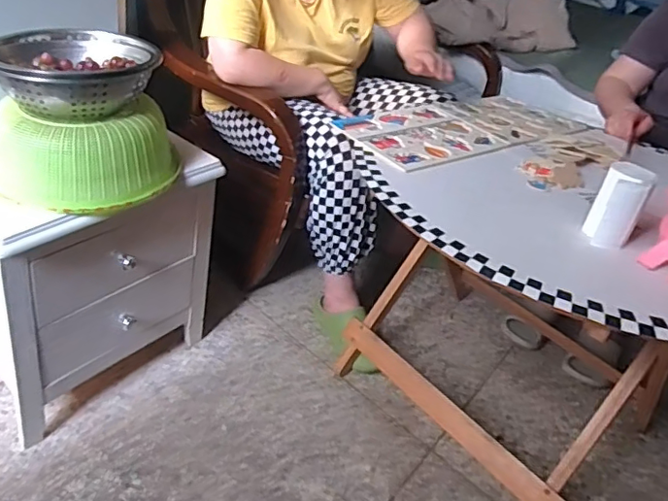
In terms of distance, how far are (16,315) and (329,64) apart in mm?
934

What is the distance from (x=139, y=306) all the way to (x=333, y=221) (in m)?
0.448

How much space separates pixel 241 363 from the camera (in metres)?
1.312

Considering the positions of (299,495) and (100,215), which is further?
(299,495)

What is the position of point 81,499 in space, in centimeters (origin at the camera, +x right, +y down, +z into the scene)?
(-45.5, 43.5, 100.9)

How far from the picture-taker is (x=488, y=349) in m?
1.510

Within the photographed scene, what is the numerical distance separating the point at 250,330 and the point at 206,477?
37.9cm

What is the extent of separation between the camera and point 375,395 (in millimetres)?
1329

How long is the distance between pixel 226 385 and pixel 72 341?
1.228ft

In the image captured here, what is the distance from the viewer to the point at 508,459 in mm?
1132

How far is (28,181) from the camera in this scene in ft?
2.702

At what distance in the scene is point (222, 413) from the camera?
1.201m

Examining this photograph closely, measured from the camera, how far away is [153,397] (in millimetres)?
1192

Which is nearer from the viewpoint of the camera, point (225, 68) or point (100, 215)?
point (100, 215)

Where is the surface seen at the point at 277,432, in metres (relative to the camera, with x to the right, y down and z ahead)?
(-0.127, 0.363, 1.198)

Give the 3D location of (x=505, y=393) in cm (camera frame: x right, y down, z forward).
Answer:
(38.1, 31.7, 141.2)

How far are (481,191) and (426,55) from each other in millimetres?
364

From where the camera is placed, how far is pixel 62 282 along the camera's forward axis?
0.905 meters

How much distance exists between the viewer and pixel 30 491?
99.6 centimetres

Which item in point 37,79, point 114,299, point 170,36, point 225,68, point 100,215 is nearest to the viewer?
point 37,79

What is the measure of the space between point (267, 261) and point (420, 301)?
477 millimetres

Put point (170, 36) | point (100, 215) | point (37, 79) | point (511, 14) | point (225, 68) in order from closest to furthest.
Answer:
point (37, 79)
point (100, 215)
point (225, 68)
point (170, 36)
point (511, 14)

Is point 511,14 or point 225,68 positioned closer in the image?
point 225,68
